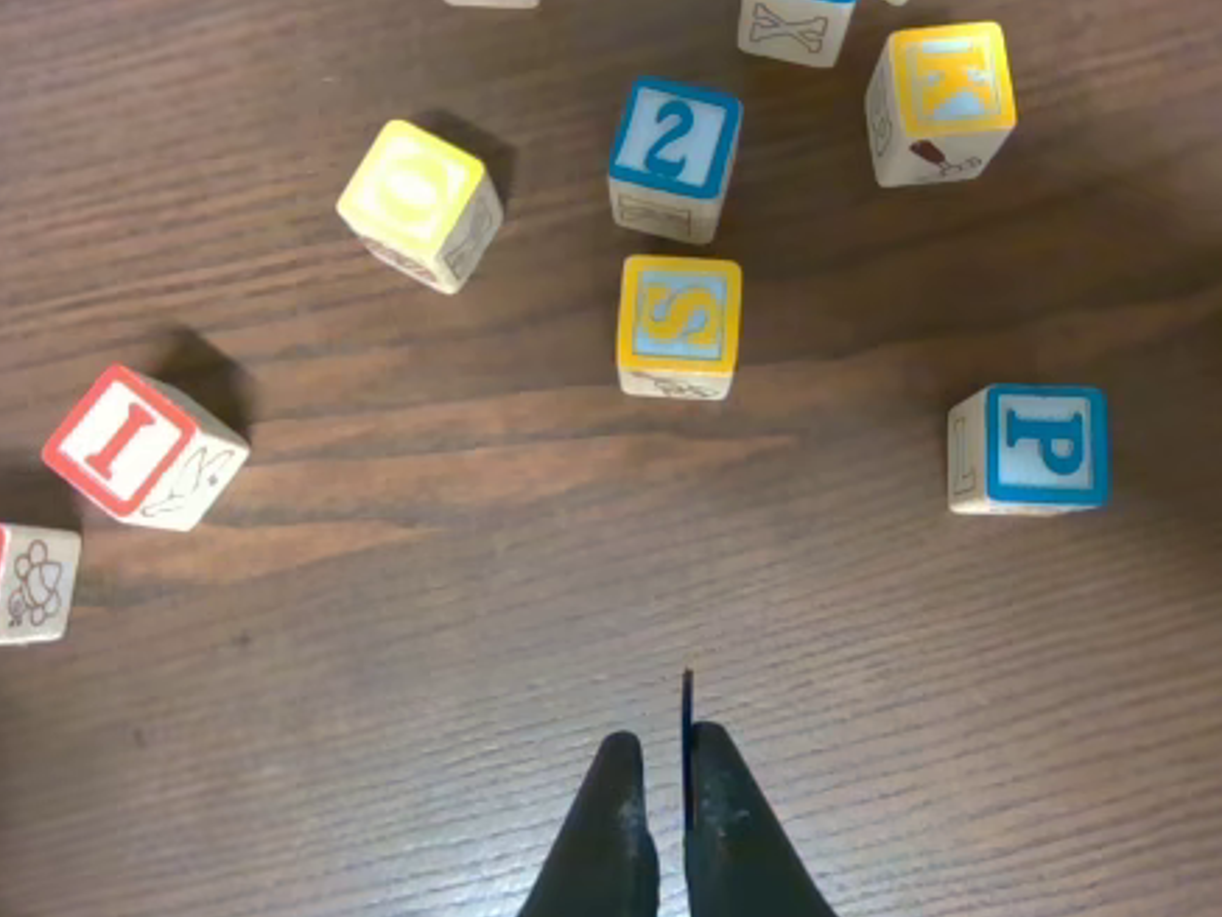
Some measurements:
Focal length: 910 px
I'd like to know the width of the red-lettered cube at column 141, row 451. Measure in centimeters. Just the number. 4.1
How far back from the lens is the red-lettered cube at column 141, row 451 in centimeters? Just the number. 22.4
